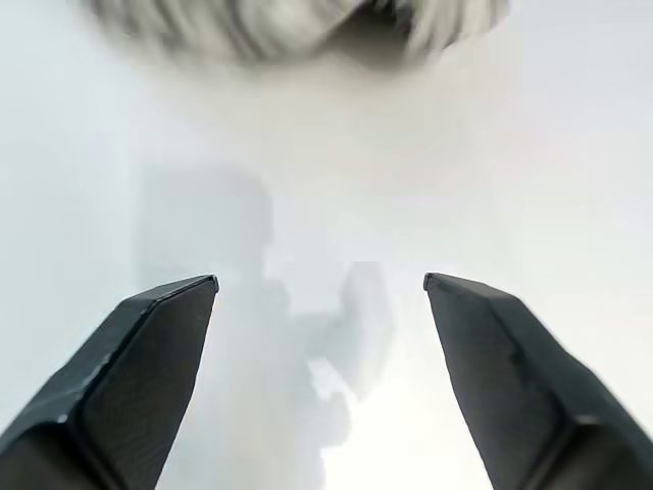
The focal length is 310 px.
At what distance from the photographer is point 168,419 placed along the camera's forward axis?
0.072 m

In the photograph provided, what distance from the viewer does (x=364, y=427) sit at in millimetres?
137

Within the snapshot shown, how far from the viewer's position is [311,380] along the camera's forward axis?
5.39 inches

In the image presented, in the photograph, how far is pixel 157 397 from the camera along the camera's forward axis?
6.8 cm

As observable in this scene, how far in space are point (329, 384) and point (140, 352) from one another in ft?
0.304

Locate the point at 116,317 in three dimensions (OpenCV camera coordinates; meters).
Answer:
(-0.044, 0.011, 0.065)

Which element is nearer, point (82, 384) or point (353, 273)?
point (82, 384)

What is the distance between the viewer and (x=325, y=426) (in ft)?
0.440

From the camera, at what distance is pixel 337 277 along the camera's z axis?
0.148 meters

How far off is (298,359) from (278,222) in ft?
0.213

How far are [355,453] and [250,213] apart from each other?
0.118 metres

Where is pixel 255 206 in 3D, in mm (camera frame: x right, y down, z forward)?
(-34, -28, 150)

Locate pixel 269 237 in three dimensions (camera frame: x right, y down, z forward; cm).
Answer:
(-2.6, -1.3, 14.8)

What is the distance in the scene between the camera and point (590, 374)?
0.055m

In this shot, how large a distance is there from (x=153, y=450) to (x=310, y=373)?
3.07 inches

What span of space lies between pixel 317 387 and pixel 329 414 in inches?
0.49

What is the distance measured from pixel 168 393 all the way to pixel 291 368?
6.9 centimetres

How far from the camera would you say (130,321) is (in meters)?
0.064

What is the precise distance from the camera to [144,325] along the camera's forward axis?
6.4 centimetres

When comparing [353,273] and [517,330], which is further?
[353,273]
